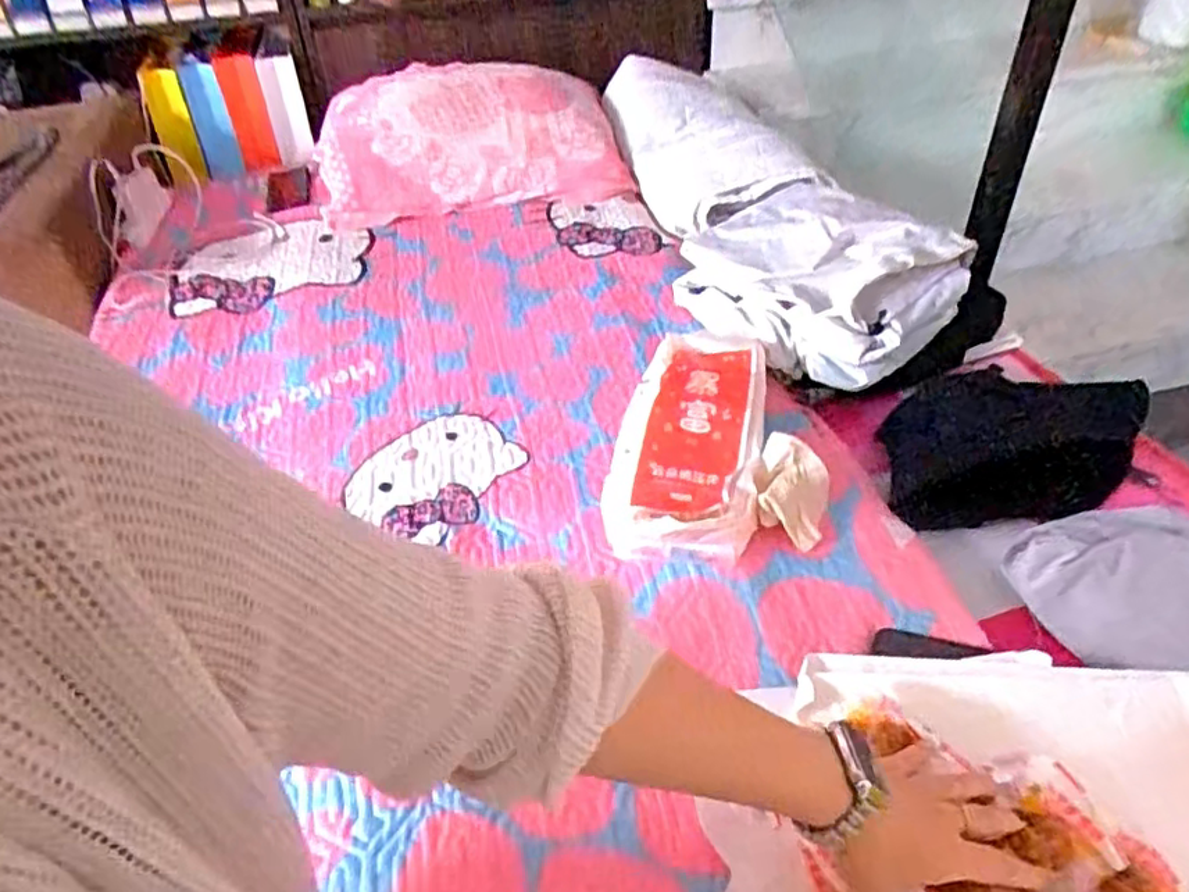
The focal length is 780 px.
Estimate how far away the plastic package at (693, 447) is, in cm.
81.9
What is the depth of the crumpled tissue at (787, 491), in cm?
75.4
